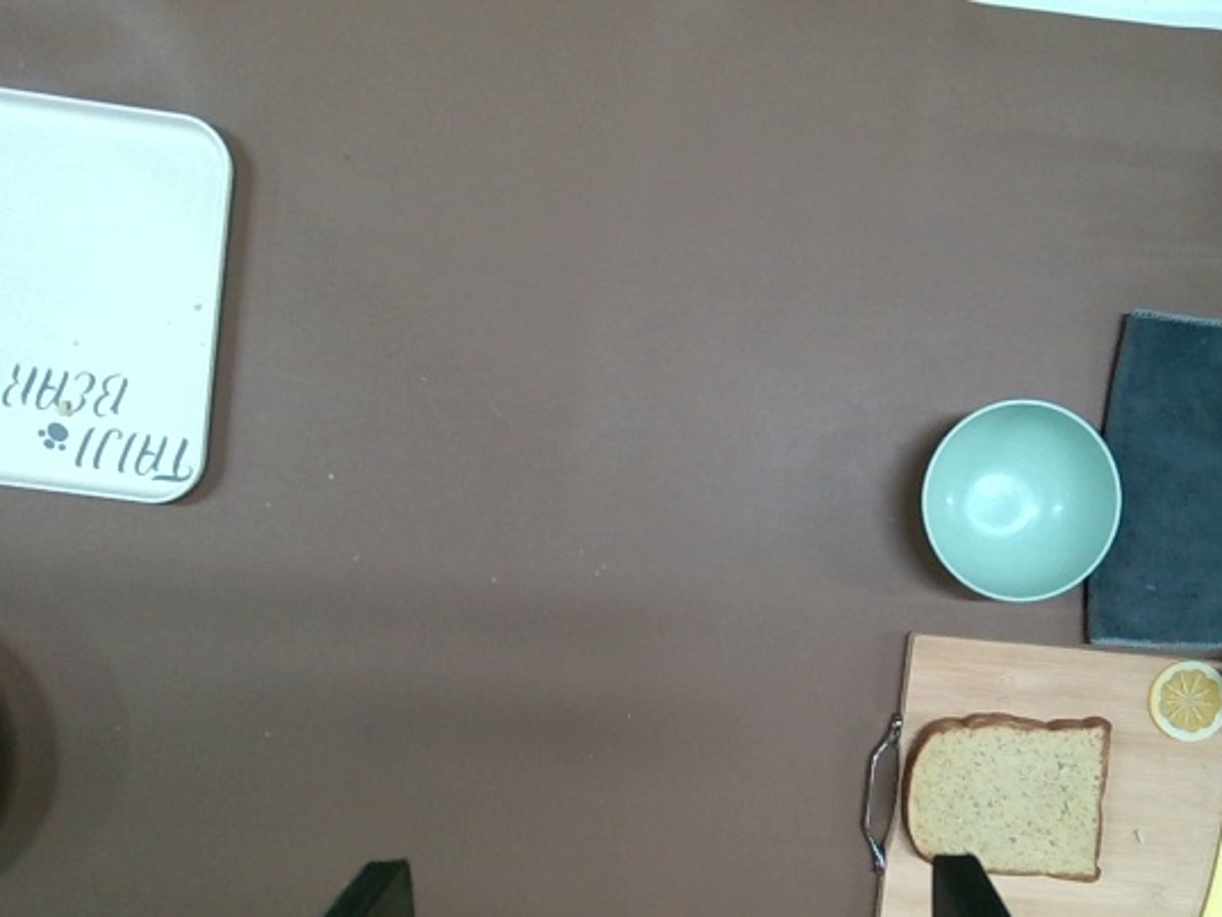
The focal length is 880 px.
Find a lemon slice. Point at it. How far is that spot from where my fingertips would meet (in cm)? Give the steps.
Where the fingertips would meet: pixel (675, 870), depth ≈ 16.4 cm
Lemon slice: pixel (1191, 692), depth ≈ 62.8 cm
Ahead = object depth − fingertip depth = 62.8 − 16.4 = 46.4 cm
Right of the fingertips ≈ 33.9 cm
Down from the fingertips ≈ 4.3 cm
Straight-line distance = √(ahead² + right² + down²) = √(46.4² + 33.9² + 4.3²) = 57.6 cm
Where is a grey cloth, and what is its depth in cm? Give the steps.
Pixel: (1195, 381)
Edge pixels: (1165, 644), (1204, 319)
Span in pixels = √((1204 − 1165)² + (644 − 319)²) = 327 px
True span ≈ 23.6 cm
Distance = focal length × true span ÷ span in pixels = 880 × 23.6 ÷ 327 = 63.5 cm
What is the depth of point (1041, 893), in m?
0.635
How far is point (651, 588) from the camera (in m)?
0.628
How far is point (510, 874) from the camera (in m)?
0.634
